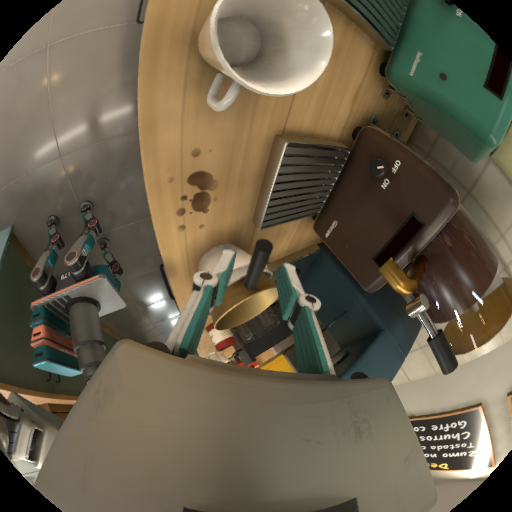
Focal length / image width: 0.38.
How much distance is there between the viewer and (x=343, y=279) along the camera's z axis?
47.7cm

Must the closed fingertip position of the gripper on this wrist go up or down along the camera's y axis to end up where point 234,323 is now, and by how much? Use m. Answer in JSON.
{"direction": "down", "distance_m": 0.096}

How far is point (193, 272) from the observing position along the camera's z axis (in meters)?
0.310

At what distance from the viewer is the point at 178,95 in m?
0.107

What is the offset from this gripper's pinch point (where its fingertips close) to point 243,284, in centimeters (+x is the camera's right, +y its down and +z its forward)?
(-1.6, 1.8, 7.3)

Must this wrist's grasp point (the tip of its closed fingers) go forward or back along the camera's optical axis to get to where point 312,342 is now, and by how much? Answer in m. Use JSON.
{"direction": "back", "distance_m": 0.079}

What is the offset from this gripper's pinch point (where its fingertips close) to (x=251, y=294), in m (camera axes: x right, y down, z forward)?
(-0.006, 0.028, 0.061)

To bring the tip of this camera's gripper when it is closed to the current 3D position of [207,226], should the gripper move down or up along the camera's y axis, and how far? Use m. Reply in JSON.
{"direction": "up", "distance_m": 0.057}

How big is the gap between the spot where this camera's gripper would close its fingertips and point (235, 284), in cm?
8.1

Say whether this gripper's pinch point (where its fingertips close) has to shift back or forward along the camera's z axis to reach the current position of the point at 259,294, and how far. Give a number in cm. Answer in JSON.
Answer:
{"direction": "forward", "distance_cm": 15.6}

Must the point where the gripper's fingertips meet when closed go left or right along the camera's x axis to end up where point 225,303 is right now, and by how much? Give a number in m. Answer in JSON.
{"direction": "left", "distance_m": 0.039}

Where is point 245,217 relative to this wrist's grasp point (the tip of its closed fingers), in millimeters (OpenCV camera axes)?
(-16, -74, 106)

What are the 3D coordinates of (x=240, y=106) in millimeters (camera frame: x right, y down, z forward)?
(-14, -139, 142)

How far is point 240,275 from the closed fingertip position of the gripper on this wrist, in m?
0.076

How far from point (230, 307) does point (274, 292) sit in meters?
0.100

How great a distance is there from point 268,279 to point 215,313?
8.6cm

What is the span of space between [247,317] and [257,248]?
18.4 cm

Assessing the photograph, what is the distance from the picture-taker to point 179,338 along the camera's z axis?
0.072 metres

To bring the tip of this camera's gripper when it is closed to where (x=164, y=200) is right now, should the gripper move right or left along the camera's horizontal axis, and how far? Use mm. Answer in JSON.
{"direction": "left", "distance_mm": 96}

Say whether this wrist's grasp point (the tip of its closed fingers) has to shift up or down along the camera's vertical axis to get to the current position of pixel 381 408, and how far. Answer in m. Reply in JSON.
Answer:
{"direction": "down", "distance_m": 0.029}
